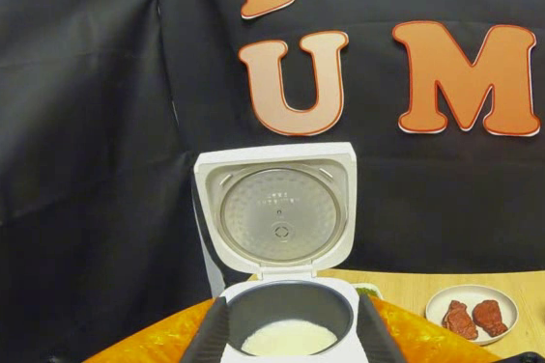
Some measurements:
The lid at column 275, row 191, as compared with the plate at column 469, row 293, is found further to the left in the image.
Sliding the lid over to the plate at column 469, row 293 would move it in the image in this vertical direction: down.
